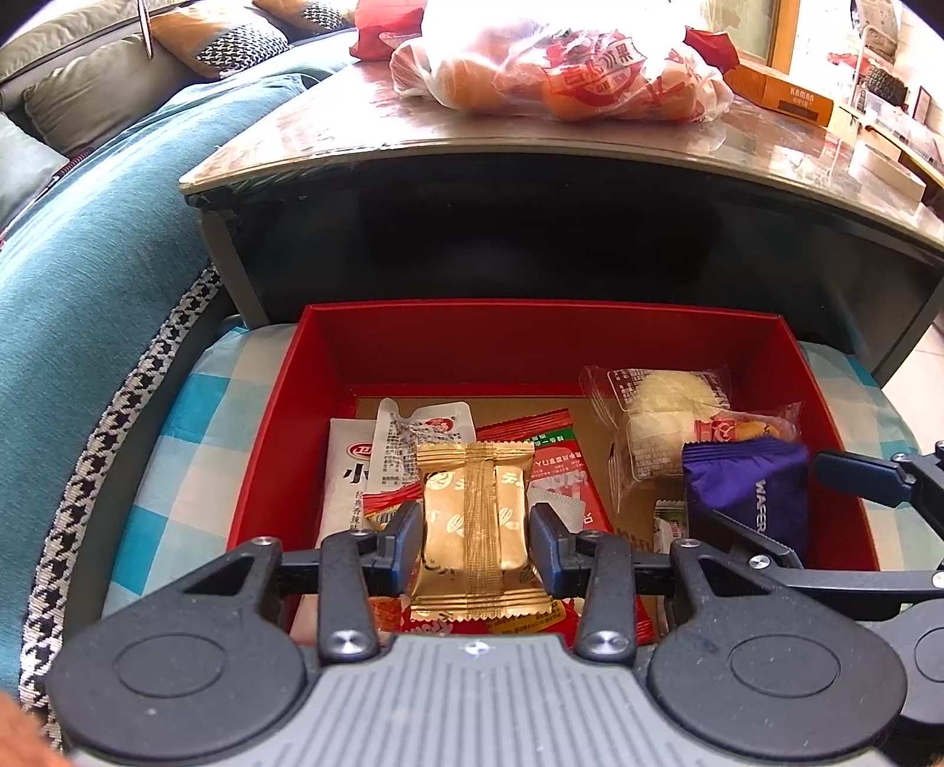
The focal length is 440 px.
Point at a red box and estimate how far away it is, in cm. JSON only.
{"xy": [447, 350], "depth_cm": 24.2}
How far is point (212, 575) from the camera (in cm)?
7.5
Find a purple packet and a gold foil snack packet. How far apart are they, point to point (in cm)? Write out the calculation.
Purple packet: at (752, 480), depth ≈ 16.2 cm
Gold foil snack packet: at (477, 571), depth ≈ 13.9 cm
Offset in the image plane ≈ 12.2 cm
Depth offset = 16.2 - 13.9 = 2.3 cm
Distance = √(offset in the image plane² + depth offset²) = √(12.2² + 2.3²) = 12.4 cm
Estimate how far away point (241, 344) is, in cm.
30.0
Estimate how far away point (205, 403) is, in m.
0.269
